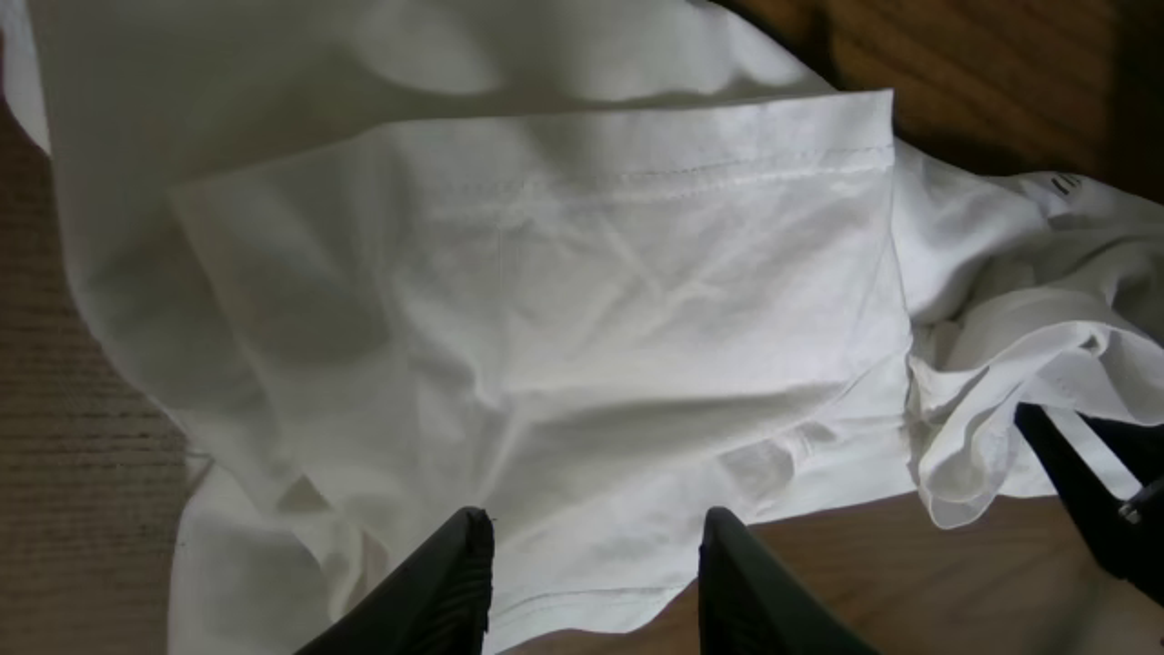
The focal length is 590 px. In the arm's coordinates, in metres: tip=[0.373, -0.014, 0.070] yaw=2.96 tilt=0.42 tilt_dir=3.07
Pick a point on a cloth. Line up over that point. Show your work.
Cloth: pixel (511, 257)
Going straight down, the gripper lands at: (473, 356)
Gap right in the picture ~ 0.012 m
Gap up in the picture ~ 0.026 m
Picture right, in the arm's axes = (cos(yaw), sin(yaw)) = (cos(2.96), sin(2.96)) = (-0.984, 0.181)
Picture up, in the arm's axes = (-sin(yaw), cos(yaw)) = (-0.181, -0.984)
Move = gap right * picture right + gap up * picture up = 0.012 * (-0.984, 0.181) + 0.026 * (-0.181, -0.984) = (-0.017, -0.023) m
Target = tip + move = (0.373, -0.014) + (-0.017, -0.023) = (0.356, -0.037) m
Length of the move = sqrt((-0.017)**2 + (-0.023)**2) = 0.029 m
Lined up before the move (within 0.02 m)? 0.029 >= 0.02, so no
